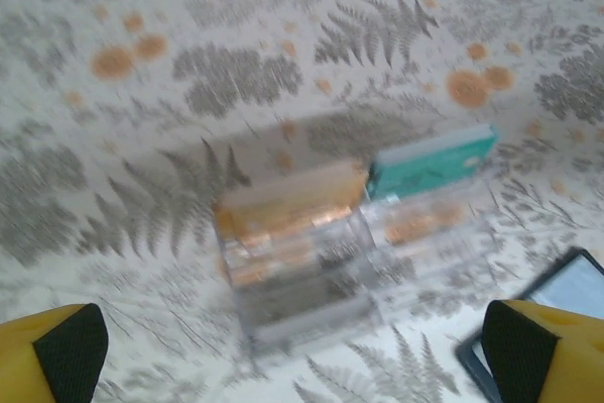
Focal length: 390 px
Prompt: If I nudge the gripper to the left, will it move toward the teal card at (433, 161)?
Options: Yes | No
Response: No

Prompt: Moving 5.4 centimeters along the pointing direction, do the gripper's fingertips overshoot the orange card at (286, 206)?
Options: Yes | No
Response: No

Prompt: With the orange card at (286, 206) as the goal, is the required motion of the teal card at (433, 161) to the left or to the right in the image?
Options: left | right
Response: left

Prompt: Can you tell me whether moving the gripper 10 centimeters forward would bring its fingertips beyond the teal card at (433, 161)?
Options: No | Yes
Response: No

